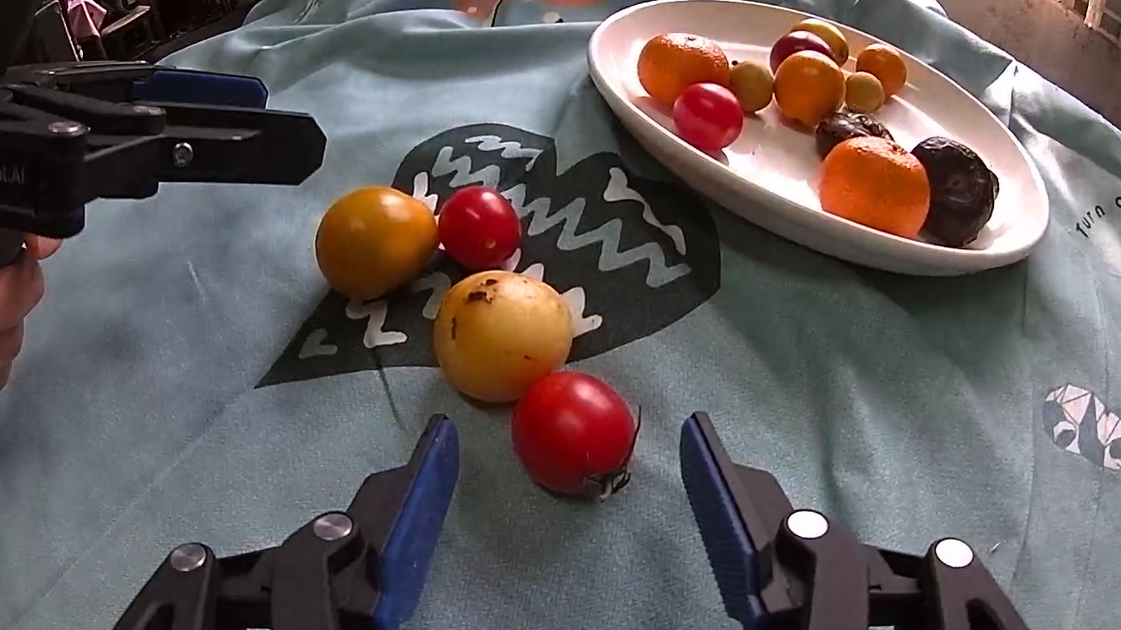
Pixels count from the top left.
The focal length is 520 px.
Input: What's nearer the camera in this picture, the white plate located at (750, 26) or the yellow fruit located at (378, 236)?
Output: yellow fruit
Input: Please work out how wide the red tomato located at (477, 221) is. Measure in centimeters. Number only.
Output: 2.9
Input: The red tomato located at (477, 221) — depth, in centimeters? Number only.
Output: 16.9
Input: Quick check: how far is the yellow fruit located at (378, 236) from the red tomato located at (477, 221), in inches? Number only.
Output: 1.3
